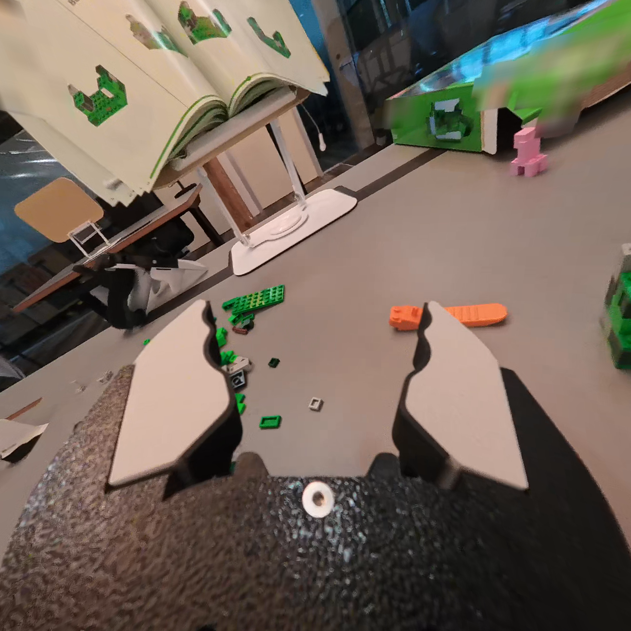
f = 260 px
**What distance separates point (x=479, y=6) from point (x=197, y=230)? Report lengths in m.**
3.775 m

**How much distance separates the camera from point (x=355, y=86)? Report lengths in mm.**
3189 mm

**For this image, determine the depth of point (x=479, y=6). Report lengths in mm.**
2463 mm

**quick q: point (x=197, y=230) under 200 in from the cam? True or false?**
true

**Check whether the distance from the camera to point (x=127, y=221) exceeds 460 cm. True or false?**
false

